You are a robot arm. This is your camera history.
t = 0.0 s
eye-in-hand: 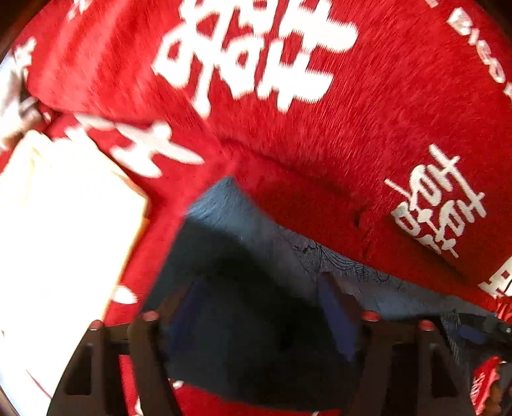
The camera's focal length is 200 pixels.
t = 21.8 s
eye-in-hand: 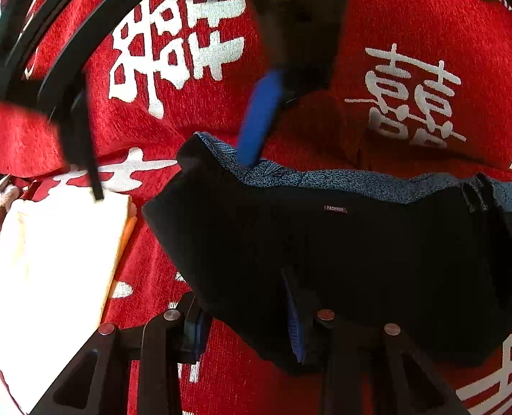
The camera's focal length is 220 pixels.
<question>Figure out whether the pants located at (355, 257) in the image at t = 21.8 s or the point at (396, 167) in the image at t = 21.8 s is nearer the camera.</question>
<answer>The pants located at (355, 257) in the image at t = 21.8 s</answer>
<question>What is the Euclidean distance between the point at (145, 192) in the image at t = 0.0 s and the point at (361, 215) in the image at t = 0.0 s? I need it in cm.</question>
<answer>About 27.2 centimetres</answer>
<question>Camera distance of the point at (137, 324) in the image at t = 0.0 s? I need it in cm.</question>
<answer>About 6.2 centimetres</answer>
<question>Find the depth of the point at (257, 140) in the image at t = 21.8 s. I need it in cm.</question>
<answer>About 11.1 centimetres</answer>
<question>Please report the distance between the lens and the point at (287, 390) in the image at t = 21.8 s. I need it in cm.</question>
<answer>About 12.1 centimetres</answer>
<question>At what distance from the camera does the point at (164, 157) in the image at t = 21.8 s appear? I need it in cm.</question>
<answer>About 32.1 centimetres</answer>
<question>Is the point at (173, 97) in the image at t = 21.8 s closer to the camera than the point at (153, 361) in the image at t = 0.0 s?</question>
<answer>No</answer>
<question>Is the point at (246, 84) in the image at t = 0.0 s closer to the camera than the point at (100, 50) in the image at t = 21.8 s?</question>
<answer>Yes</answer>
